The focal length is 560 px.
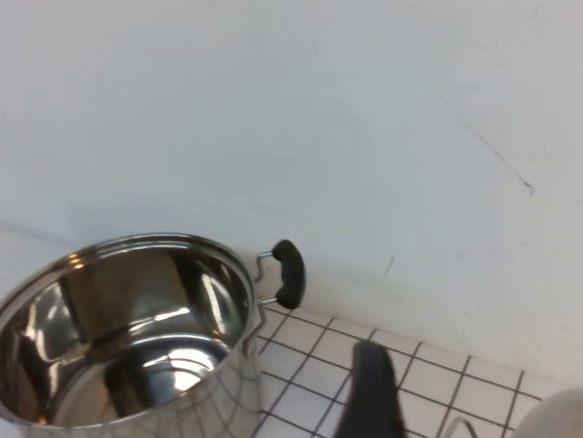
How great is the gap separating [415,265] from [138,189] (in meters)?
0.329

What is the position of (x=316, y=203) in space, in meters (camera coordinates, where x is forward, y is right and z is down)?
(0.552, 0.024, -0.016)

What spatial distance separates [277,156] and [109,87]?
0.195 metres

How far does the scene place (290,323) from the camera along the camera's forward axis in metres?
0.611

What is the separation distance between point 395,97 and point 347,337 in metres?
0.262

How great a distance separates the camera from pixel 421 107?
0.445 meters

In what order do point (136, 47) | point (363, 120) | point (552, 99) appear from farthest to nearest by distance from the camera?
point (136, 47) > point (363, 120) > point (552, 99)

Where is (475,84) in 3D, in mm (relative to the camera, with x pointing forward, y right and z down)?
(416, 134, -98)

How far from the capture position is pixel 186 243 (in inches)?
21.45

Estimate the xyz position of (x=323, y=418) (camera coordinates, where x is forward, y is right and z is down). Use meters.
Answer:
(0.510, 0.029, 0.181)

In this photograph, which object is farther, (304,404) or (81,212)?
(81,212)

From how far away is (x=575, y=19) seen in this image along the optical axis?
0.362 metres

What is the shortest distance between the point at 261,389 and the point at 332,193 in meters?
0.201

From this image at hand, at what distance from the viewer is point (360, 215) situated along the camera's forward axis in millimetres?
537

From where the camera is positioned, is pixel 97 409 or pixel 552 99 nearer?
pixel 552 99

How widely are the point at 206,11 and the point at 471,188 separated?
266 millimetres

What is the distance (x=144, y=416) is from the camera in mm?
378

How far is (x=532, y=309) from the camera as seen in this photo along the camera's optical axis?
50.6cm

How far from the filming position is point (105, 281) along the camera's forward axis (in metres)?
0.560

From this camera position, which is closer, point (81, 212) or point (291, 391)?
point (291, 391)

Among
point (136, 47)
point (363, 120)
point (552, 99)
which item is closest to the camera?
point (552, 99)

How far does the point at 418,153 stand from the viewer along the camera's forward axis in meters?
0.470

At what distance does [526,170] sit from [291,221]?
0.767 feet
